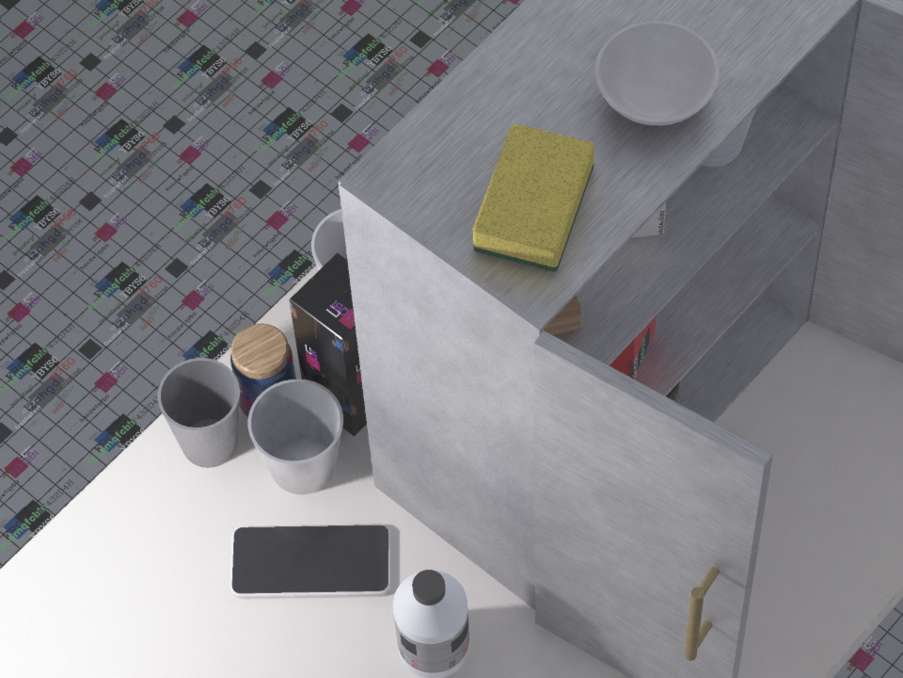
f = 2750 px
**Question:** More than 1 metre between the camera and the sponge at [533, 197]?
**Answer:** Yep

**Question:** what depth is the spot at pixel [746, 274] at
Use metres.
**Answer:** 2.59 metres

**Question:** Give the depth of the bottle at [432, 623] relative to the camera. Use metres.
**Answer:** 2.51 metres

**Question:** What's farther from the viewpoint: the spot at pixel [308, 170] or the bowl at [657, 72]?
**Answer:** The spot at pixel [308, 170]

